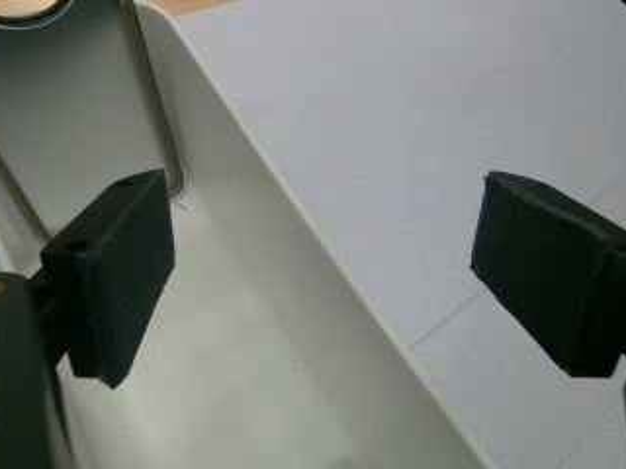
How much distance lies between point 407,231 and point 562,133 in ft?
0.62

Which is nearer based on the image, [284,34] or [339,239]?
[339,239]

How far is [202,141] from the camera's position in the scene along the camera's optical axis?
8.07 inches

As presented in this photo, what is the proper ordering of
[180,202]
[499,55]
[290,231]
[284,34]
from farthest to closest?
[499,55], [284,34], [180,202], [290,231]

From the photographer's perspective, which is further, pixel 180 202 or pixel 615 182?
pixel 615 182

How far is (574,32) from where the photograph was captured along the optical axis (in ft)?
1.47

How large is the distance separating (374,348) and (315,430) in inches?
3.14

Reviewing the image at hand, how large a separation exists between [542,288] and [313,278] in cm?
9.3

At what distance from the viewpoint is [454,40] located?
1.289ft

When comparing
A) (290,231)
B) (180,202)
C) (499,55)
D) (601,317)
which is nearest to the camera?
(601,317)

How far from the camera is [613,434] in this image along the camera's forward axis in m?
0.24

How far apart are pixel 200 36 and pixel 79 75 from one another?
0.16 metres

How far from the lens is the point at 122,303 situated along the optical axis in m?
0.08

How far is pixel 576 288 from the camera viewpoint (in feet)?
0.27

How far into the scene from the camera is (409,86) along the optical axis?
1.136 feet

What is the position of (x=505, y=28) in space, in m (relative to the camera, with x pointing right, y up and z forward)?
(0.189, 0.203, 0.423)

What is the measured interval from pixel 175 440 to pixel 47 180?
0.14 m

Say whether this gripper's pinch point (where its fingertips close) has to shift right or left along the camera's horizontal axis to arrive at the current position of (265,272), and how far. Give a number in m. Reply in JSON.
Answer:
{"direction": "left", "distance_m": 0.025}

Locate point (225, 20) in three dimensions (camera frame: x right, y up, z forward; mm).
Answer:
(-70, 172, 336)

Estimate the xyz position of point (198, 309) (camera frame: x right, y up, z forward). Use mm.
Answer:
(-60, -39, 220)

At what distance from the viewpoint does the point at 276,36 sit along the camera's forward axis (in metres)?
0.34

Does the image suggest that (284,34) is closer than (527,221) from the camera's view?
No

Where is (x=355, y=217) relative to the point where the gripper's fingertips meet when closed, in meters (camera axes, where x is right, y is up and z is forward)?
(0.026, 0.006, 0.164)

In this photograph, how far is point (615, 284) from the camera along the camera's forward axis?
2.99 inches

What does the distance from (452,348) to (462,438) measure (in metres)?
0.12

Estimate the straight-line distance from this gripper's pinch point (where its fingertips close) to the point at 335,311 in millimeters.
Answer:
67

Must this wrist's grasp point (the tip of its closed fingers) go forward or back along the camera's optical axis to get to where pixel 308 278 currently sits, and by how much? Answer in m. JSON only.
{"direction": "forward", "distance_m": 0.066}
